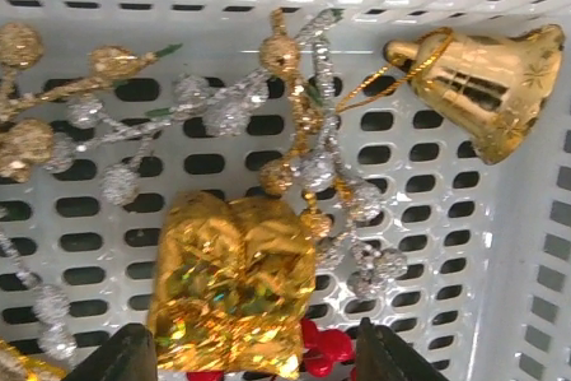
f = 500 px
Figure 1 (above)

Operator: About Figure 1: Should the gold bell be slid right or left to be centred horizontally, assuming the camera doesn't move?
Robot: left
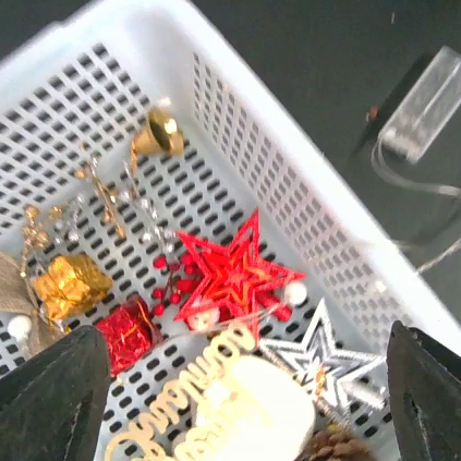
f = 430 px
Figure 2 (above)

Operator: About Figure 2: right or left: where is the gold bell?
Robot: left
